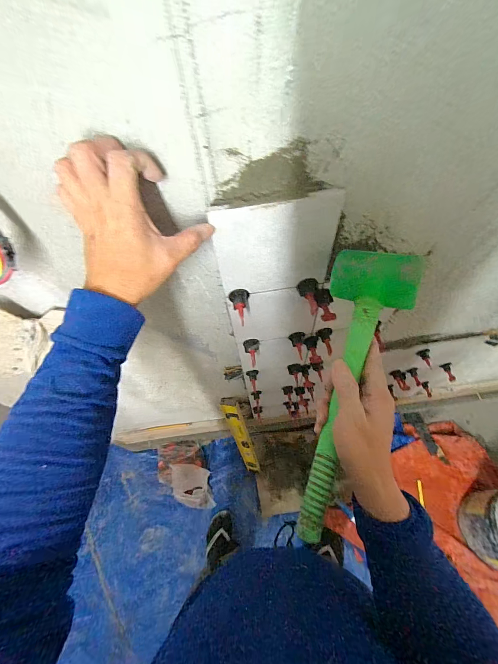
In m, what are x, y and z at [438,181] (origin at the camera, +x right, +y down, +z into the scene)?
(0.226, -0.180, 0.341)

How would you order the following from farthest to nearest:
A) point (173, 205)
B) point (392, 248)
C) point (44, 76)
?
1. point (392, 248)
2. point (173, 205)
3. point (44, 76)

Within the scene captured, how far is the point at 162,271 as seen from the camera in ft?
0.916

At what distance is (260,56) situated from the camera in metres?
0.216

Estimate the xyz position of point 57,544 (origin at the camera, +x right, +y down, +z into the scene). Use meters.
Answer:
(-0.163, 0.181, 0.243)

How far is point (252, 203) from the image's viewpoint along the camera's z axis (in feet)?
0.981

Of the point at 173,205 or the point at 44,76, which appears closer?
the point at 44,76

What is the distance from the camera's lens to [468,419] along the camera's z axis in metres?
1.466

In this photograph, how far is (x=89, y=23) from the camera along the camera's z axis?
0.194m

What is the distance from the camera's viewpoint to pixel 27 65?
20.8cm

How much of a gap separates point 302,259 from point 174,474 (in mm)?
1205

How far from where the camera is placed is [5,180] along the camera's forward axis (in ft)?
0.906

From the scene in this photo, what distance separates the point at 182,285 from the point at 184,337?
0.154m

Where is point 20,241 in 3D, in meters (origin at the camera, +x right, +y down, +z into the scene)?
(-0.268, -0.106, 0.334)

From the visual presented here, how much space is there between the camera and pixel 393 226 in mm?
380

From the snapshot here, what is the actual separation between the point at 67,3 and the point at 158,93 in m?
0.067

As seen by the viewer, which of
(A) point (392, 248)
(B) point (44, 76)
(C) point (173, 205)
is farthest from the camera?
(A) point (392, 248)

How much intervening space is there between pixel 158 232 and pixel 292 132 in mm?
156

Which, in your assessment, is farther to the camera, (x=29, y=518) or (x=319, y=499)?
(x=319, y=499)

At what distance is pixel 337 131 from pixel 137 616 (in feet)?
5.363

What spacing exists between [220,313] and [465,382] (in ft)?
3.586

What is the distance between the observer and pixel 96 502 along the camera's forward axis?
4.091 feet
